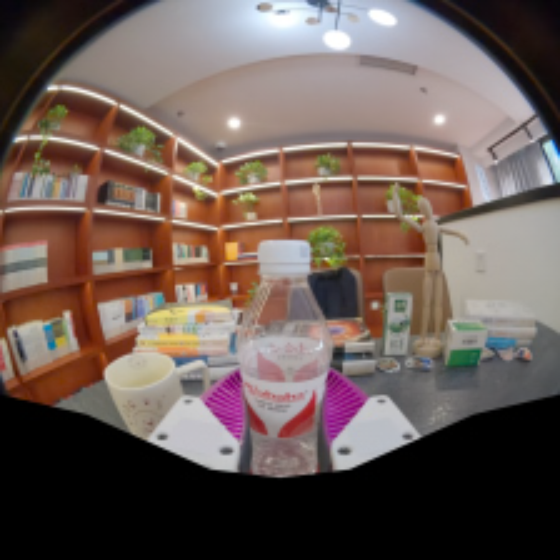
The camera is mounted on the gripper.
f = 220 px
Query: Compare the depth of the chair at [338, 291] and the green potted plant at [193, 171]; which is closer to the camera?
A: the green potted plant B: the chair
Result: B
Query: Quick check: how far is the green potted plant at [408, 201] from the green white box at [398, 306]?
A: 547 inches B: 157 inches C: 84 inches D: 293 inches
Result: C
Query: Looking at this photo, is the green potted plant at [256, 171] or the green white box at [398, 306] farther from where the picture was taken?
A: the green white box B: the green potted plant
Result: B
